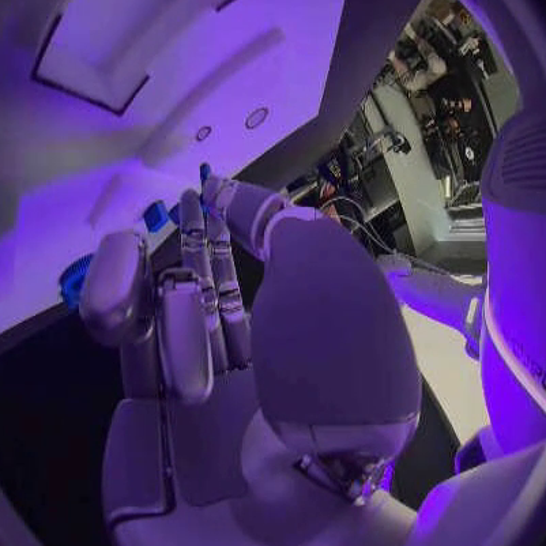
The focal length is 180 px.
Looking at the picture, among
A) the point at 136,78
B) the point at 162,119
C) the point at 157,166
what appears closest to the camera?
the point at 136,78

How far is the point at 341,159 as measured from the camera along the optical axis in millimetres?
542

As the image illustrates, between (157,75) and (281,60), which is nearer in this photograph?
(157,75)

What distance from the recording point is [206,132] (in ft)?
0.37

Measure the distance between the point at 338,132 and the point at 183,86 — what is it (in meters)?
0.41

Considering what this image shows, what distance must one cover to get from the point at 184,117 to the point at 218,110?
0.03m

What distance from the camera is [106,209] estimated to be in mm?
102

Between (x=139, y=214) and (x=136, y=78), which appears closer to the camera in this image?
(x=136, y=78)

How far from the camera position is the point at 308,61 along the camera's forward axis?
0.349 ft

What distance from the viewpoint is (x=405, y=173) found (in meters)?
2.28

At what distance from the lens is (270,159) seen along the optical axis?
0.28 meters

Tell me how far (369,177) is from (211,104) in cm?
155.9

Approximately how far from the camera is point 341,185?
589mm

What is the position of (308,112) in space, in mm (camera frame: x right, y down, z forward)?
(48, -162, 194)

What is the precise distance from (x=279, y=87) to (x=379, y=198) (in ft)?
4.92

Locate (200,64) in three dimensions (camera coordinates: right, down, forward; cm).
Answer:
(-3.5, -8.5, 6.4)

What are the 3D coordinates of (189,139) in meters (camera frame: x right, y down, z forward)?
(-0.059, -0.076, 0.108)

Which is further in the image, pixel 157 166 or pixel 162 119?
pixel 157 166

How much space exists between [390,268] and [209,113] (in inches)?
19.39

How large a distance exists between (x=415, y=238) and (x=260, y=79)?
3.57 m

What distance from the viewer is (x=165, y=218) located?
151 millimetres

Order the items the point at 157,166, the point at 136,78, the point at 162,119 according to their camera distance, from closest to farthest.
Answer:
the point at 136,78 < the point at 162,119 < the point at 157,166

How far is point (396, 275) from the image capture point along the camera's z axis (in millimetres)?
425
